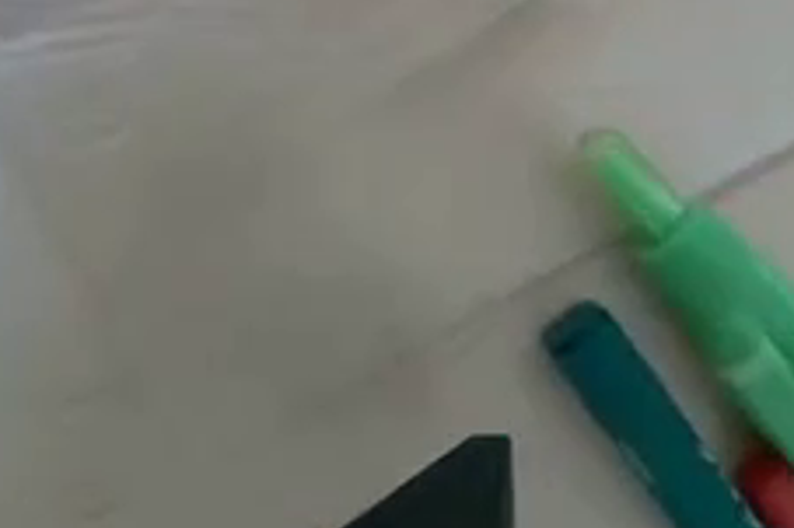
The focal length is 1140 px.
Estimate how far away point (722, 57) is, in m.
0.129
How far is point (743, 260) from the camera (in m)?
0.124
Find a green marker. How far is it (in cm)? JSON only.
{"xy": [792, 379], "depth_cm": 12.6}
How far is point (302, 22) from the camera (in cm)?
11.1
